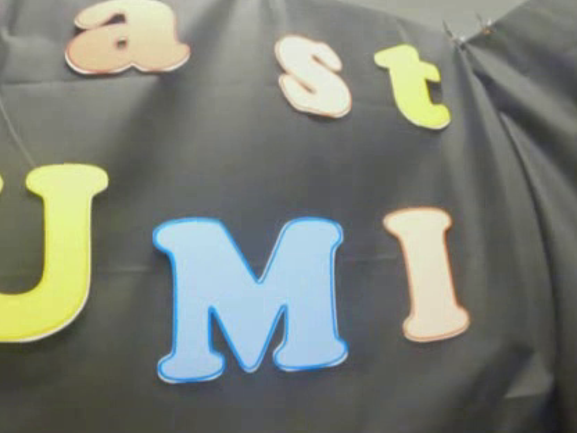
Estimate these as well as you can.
The spot at x=179, y=49: how much farther than the spot at x=147, y=336? (Unit: centimeters) No need to be exact. Tell me briefly. 21 cm behind.
The spot at x=333, y=36: how much farther than the spot at x=153, y=67? (Unit: centimeters) No need to be exact. Tell me briefly. 24 cm behind.
The spot at x=240, y=143: how much farther than the spot at x=33, y=335? (Unit: centimeters) No need to be exact. Tell me briefly. 26 cm behind.
How far does the camera sit from the spot at x=365, y=410? (Unit: centimeters) No need to be exact. Answer in a sentence. It's roughly 73 cm from the lens.
Determine the distance from the spot at x=33, y=335 to the spot at x=153, y=67. (Unit: centimeters) No need to be exact. Answer in a sentence. They're about 61 cm apart.
Distance, the spot at x=333, y=36 to the spot at x=147, y=336? (Unit: centimeters) No need to be exact. Tell me briefly. Estimated: 90 cm.
